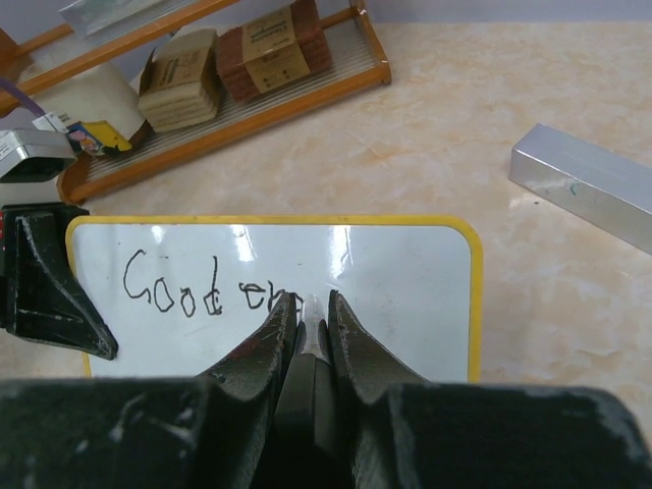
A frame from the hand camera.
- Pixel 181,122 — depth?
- roughly 57 centimeters
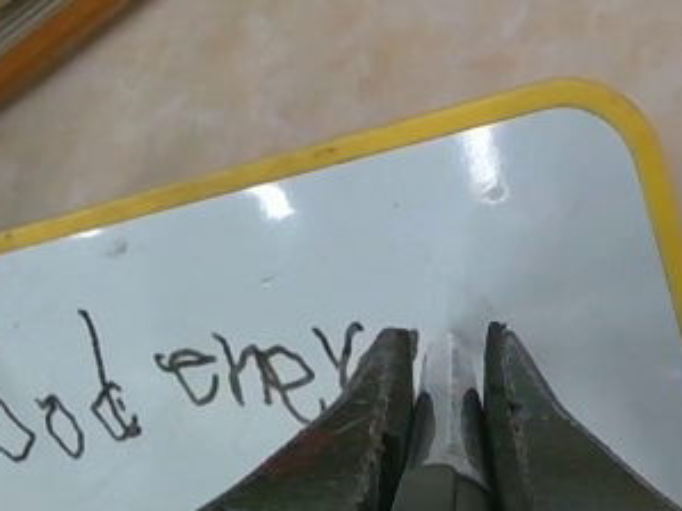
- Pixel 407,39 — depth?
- roughly 43 centimeters
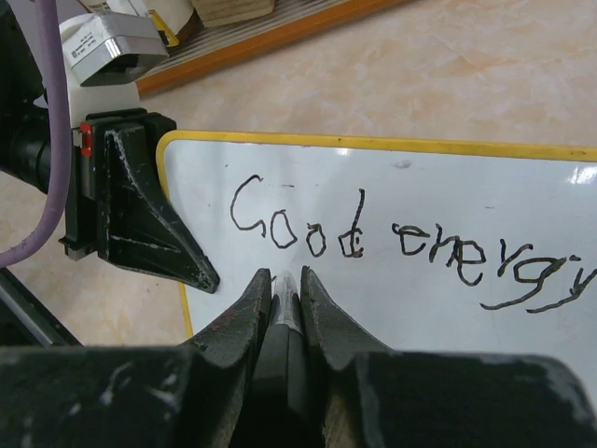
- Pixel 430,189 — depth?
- roughly 18 centimeters
